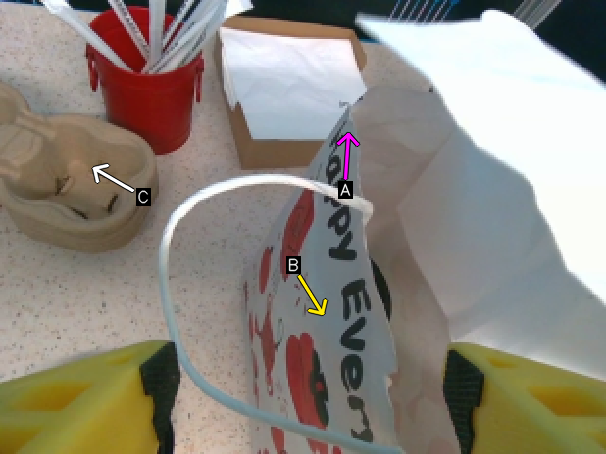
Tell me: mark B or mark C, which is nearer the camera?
Mark B.
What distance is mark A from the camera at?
About 0.154 metres.
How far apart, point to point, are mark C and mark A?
About 0.285 metres.
